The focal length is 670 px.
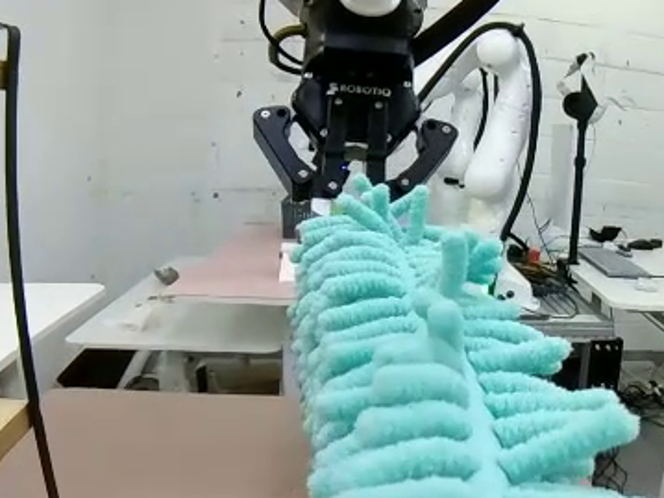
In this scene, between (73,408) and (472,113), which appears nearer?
(73,408)

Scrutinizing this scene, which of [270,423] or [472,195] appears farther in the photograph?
[472,195]

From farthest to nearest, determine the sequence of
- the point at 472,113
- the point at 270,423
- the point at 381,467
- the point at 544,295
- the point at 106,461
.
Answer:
the point at 472,113
the point at 544,295
the point at 270,423
the point at 106,461
the point at 381,467

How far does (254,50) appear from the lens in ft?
10.263

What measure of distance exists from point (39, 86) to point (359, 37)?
8.096ft

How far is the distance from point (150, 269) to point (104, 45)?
3.726 ft

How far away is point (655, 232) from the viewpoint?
3185 mm

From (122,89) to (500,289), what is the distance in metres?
2.268

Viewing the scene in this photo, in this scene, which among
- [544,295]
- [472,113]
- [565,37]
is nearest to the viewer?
[544,295]

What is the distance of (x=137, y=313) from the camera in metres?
1.848

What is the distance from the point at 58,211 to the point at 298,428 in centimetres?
239.2

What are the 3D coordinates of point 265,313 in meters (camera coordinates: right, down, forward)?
(-0.186, 0.175, 1.834)

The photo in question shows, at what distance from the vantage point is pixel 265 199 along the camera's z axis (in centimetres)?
322.0

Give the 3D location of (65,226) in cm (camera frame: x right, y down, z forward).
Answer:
(-117.7, -12.7, 281.2)

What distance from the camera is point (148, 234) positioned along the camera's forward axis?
10.631ft

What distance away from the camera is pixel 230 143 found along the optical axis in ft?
10.454

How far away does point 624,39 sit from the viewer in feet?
10.003

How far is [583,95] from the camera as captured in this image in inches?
77.92

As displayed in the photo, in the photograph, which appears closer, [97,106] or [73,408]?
[73,408]

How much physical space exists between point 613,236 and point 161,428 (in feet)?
6.958

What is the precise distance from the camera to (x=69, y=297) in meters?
1.245

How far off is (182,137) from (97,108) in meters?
0.455

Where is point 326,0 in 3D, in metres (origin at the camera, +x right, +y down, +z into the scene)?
(-0.006, -0.143, 0.369)
